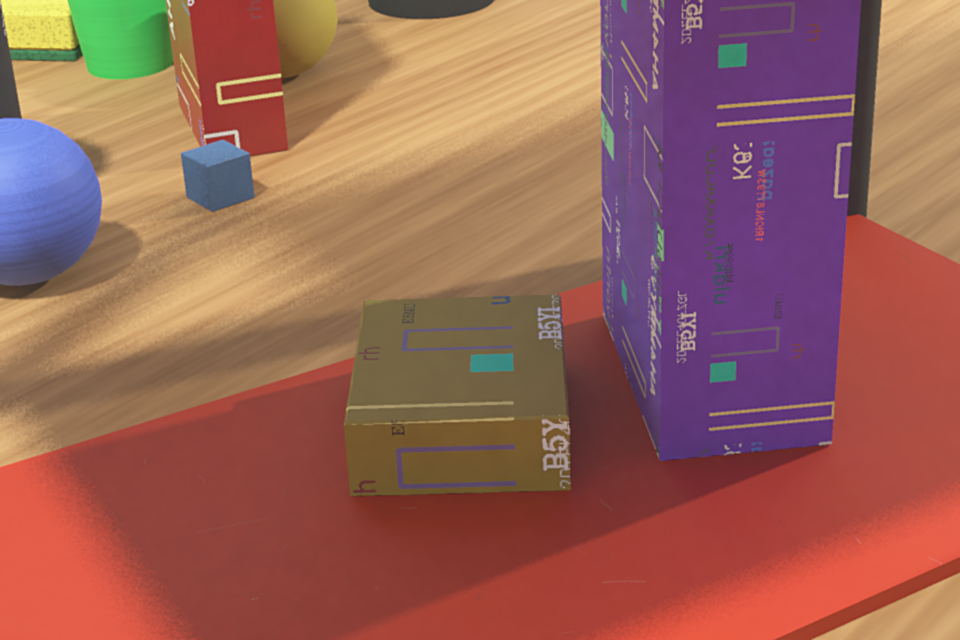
<question>Given pixel (x=335, y=424) and the block at (x=217, y=175), return the one closer to the camera.
A: the block at (x=217, y=175)
B: pixel (x=335, y=424)</question>
<answer>B: pixel (x=335, y=424)</answer>
<question>How far does pixel (x=550, y=574) lie from the point of view of this shot?
A: 48.8 cm
B: 25.2 cm</question>
<answer>A: 48.8 cm</answer>
<question>Which is closer to the camera if you compare pixel (x=291, y=314) and pixel (x=202, y=14)?
A: pixel (x=202, y=14)
B: pixel (x=291, y=314)</question>
<answer>B: pixel (x=291, y=314)</answer>
<question>How far does the box at (x=459, y=397) lie from the point of view of this shot?
A: 52.5 cm
B: 108.0 cm</question>
<answer>A: 52.5 cm</answer>
